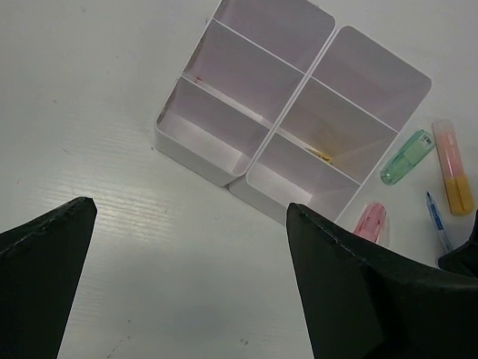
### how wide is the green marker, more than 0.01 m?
yes

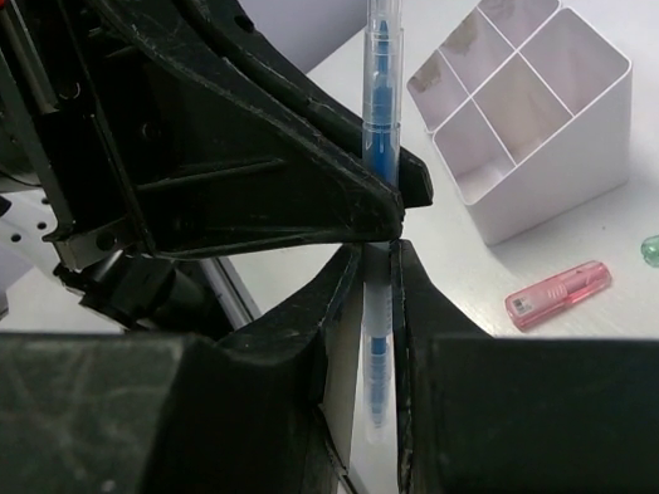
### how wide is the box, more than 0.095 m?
yes

